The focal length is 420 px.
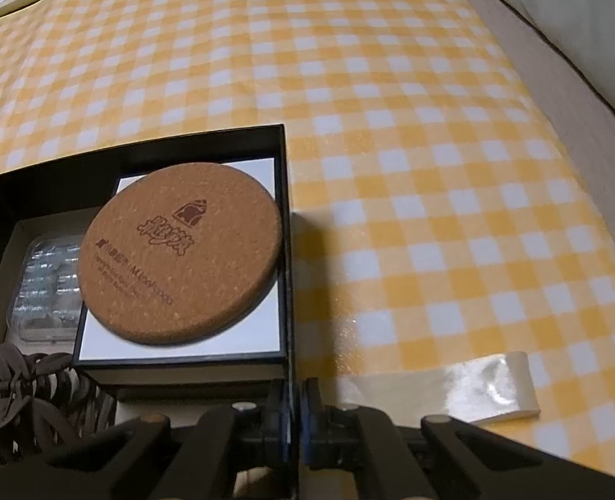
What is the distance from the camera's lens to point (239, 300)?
161 mm

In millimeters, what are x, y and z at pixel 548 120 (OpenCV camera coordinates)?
(208, -116, 313)

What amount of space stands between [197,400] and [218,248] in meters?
0.069

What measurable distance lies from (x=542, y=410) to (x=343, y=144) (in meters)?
0.210

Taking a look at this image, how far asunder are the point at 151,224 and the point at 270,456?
0.426ft

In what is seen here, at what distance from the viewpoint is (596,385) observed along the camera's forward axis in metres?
0.186

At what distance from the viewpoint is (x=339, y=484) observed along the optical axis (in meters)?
0.148

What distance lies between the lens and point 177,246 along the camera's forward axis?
0.177m

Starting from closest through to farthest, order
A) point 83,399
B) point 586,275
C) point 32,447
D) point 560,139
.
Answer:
1. point 32,447
2. point 83,399
3. point 586,275
4. point 560,139

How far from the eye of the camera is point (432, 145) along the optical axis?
0.285 meters

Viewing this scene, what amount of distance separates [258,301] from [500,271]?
0.148m

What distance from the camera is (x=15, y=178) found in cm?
21.5

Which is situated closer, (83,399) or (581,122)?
(83,399)

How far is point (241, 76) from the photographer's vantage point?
336mm

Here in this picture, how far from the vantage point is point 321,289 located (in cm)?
22.8

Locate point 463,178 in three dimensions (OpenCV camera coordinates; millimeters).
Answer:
(104, -49, 269)

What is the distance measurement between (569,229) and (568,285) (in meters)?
0.046

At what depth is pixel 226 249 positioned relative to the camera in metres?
0.175

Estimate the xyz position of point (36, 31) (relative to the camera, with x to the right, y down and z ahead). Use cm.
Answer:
(-34.8, -29.4, 41.4)

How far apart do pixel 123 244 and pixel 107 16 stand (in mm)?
413

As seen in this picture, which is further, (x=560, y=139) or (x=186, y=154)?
(x=560, y=139)

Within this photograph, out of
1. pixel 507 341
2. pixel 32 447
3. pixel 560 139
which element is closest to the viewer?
pixel 32 447

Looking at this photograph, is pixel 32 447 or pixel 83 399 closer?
pixel 32 447
